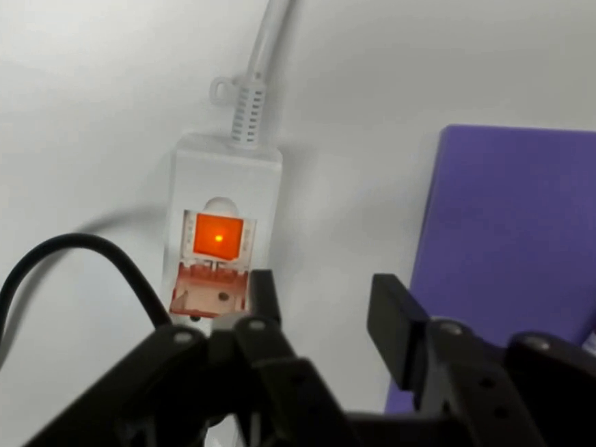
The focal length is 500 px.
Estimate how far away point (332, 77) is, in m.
0.241
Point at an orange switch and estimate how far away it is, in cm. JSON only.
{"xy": [218, 229], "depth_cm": 23.8}
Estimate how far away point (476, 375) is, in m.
0.100
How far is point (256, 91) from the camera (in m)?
0.227
